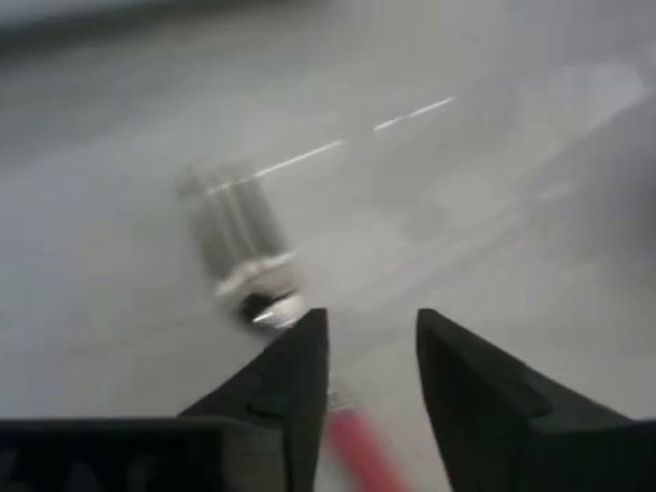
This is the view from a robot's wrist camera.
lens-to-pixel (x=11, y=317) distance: 12.5 cm
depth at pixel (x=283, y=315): 14.8 cm
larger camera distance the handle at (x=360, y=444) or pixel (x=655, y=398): Pixel (x=655, y=398)
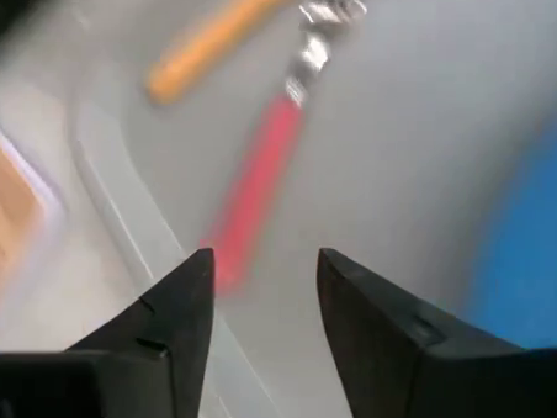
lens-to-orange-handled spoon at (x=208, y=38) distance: 21.7 cm
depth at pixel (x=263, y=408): 17.9 cm
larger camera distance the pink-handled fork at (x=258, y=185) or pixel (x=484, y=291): The pink-handled fork at (x=258, y=185)
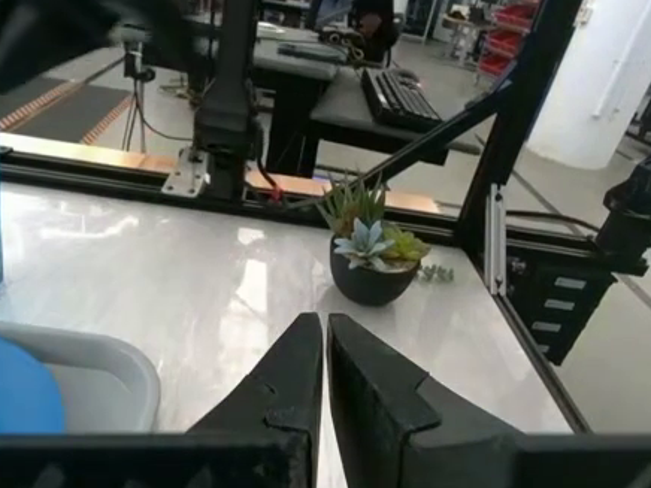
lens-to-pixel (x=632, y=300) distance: 255.2 cm
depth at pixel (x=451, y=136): 69.3 cm
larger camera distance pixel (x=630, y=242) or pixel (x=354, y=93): Pixel (x=354, y=93)
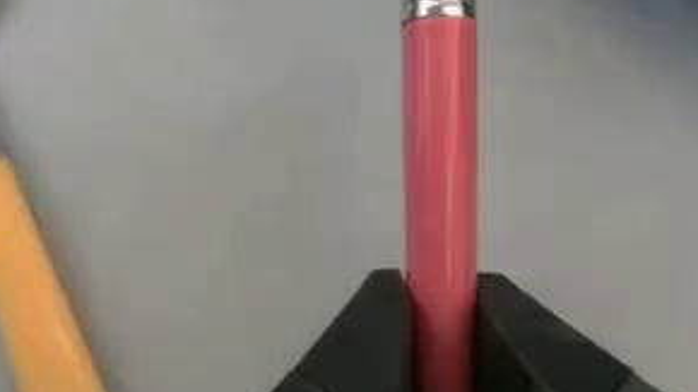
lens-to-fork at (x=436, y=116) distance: 9.4 cm
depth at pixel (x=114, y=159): 18.7 cm
